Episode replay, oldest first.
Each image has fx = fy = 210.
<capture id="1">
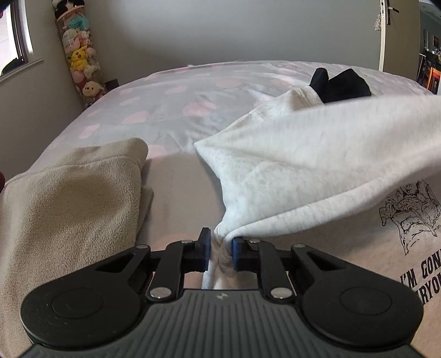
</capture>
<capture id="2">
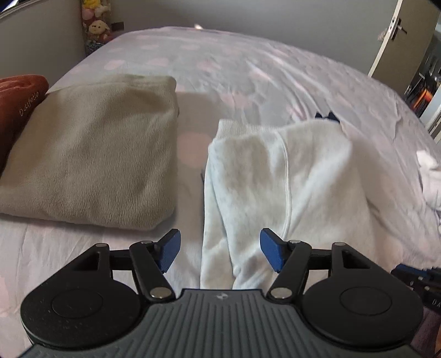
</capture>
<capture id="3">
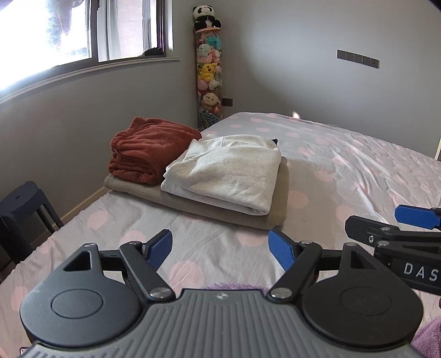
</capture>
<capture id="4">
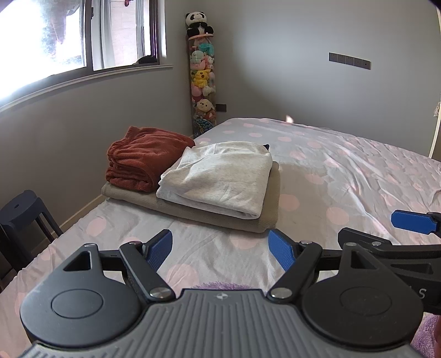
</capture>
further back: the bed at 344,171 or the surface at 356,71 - the surface at 356,71
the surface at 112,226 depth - 45.7 cm
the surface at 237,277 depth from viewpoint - 33.8 cm
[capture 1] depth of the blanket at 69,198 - 16.3 cm
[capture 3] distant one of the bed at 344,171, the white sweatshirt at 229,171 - the bed
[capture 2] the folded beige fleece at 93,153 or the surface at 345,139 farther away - the surface at 345,139
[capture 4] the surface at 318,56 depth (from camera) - 149.6 cm
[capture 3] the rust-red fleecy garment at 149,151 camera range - 47.6 cm
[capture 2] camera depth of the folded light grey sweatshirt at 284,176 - 23.7 cm
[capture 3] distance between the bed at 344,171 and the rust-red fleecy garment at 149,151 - 64.5 cm
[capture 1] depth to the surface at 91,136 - 40.1 cm
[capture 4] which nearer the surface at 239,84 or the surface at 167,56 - the surface at 167,56
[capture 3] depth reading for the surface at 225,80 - 200.4 cm
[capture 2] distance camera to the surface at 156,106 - 29.7 cm
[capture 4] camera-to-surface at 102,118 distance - 119.8 cm
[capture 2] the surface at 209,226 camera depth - 22.8 cm
